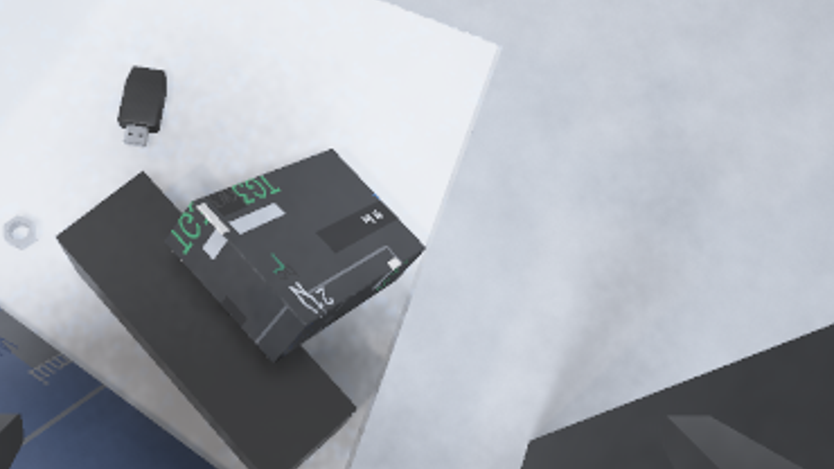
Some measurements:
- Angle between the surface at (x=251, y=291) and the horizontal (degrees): 51
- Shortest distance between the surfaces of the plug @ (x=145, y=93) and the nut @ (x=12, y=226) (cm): 4
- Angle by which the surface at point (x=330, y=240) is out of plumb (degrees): 51
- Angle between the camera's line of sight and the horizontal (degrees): 68
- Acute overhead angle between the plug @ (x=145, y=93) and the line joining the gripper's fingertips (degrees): 83
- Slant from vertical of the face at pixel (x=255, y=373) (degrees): 90
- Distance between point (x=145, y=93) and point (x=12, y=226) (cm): 7
